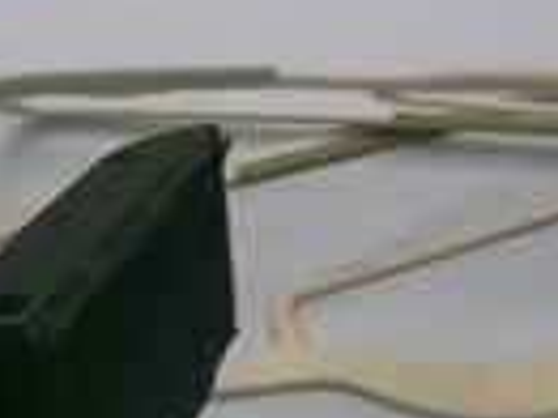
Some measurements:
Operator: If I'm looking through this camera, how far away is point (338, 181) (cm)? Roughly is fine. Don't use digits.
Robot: thirty-two centimetres
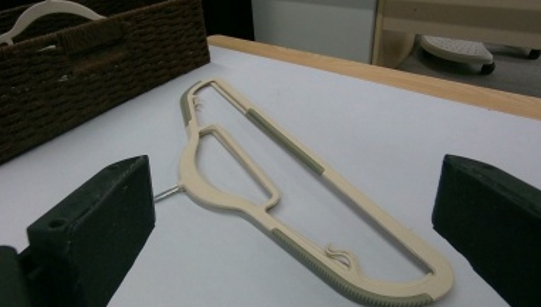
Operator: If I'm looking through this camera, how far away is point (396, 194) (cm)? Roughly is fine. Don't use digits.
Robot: twenty-eight centimetres
